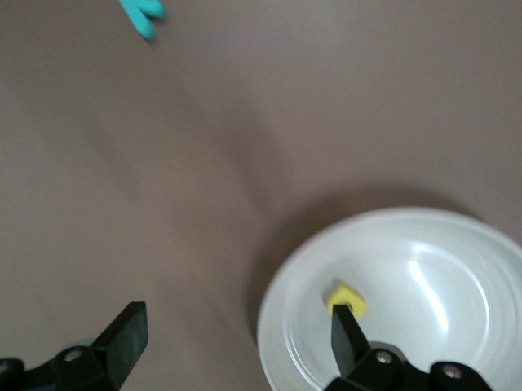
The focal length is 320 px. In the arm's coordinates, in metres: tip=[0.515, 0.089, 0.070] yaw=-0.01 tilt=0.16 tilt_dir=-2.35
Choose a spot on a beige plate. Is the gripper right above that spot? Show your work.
Beige plate: at (457, 269)
Spot straight below the gripper: (259, 252)
Error right in the picture ≈ 0.138 m
Error up in the picture ≈ -0.004 m
Picture right, in the arm's axes = (cos(yaw), sin(yaw)) = (cos(-0.01), sin(-0.01)) = (1.000, -0.010)
Picture up, in the arm's axes = (-sin(yaw), cos(yaw)) = (0.010, 1.000)
Move = error right * picture right + error up * picture up = 0.138 * (1.000, -0.010) + (-0.004) * (0.010, 1.000) = (0.138, -0.005) m
Target = tip + move = (0.515, 0.089) + (0.138, -0.005) = (0.653, 0.084) m
Length of the move = sqrt(0.138^2 + (-0.005)^2) = 0.138 m
Lined up (within 0.02 m)? 0.138 >= 0.02, so no
